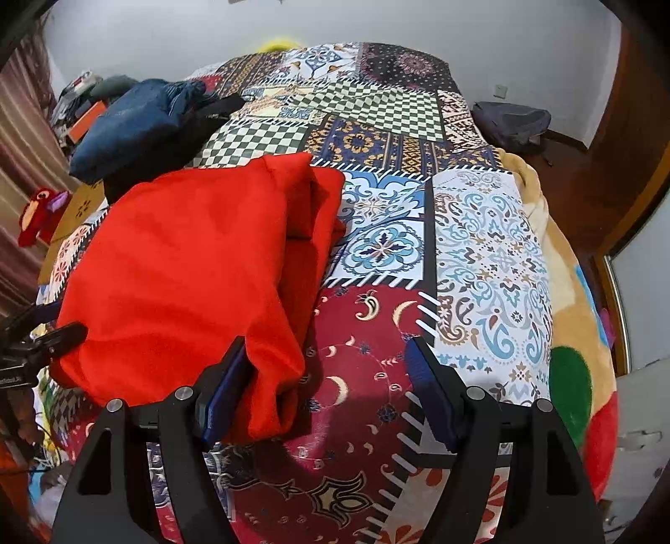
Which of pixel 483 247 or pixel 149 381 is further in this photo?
pixel 483 247

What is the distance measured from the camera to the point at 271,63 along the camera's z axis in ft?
1.569

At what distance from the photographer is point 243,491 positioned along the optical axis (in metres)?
0.086

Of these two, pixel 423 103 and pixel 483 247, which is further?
pixel 423 103

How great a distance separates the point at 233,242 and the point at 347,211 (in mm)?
160

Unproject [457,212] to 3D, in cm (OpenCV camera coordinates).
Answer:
(10.8, -5.4, 18.7)

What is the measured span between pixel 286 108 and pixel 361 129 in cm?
12.1

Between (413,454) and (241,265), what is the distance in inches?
4.92

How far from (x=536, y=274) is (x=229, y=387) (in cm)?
19.9

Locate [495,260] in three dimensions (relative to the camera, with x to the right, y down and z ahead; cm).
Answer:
(11.8, -1.2, 15.1)

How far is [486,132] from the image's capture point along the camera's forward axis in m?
0.991

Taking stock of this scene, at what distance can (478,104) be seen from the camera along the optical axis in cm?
98.6

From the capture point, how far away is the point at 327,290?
0.529 ft

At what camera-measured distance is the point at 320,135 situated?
31.8cm

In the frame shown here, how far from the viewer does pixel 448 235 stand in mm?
173

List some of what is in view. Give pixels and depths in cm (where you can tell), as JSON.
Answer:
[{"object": "red toy", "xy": [37, 213]}, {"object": "grey bag", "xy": [511, 121], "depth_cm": 85.0}]

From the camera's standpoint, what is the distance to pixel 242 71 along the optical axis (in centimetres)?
47.9
